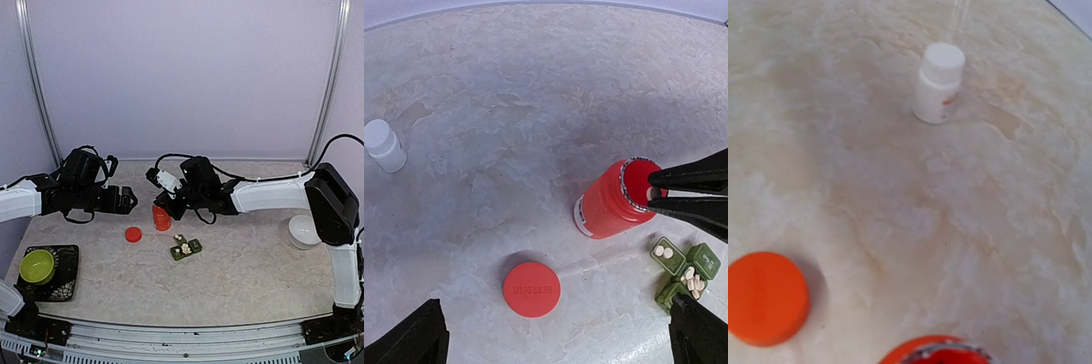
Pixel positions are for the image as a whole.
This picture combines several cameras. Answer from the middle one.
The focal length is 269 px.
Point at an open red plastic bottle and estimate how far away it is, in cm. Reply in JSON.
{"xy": [611, 206], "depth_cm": 19.3}
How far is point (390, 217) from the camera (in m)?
0.232
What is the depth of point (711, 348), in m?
0.062
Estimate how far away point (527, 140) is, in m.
0.293
